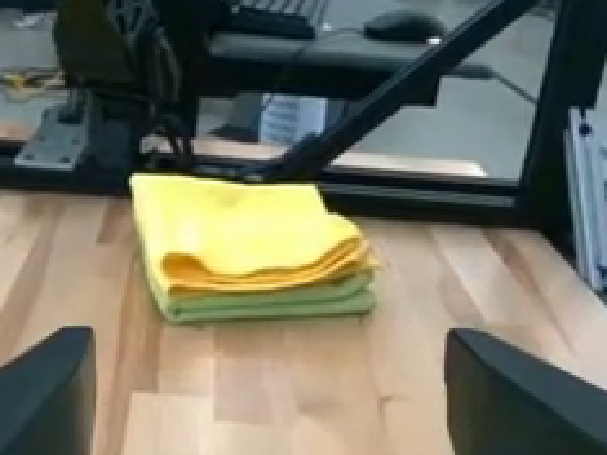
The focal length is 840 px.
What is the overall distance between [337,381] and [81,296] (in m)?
0.17

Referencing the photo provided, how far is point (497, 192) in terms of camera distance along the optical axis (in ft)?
2.46

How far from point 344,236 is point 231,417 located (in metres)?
0.16

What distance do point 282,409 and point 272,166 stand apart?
0.30 metres

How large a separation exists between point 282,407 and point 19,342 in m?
0.15

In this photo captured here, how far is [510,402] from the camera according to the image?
0.09 metres

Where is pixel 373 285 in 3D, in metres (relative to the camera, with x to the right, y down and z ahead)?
(0.046, 0.040, 0.594)

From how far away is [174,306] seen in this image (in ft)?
1.65

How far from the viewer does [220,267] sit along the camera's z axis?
517 mm

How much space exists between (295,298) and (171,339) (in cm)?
8.5

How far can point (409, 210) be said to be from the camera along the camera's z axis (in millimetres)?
718

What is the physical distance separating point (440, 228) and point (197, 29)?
1.520 ft

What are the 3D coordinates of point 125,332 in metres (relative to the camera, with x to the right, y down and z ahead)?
(-0.106, 0.062, 0.488)

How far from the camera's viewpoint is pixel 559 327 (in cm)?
57.2

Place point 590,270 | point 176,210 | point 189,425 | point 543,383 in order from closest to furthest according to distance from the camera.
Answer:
point 543,383, point 189,425, point 176,210, point 590,270

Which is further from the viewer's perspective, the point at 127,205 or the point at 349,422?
the point at 127,205

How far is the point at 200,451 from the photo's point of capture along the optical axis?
15.71 inches

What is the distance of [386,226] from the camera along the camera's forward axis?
70.0 cm

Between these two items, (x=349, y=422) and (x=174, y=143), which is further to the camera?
(x=174, y=143)

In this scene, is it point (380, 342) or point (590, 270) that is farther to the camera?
point (590, 270)

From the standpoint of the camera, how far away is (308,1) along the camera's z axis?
1.22m

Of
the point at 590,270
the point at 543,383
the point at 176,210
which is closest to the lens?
the point at 543,383

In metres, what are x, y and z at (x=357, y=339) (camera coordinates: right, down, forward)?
(0.031, 0.069, 0.521)
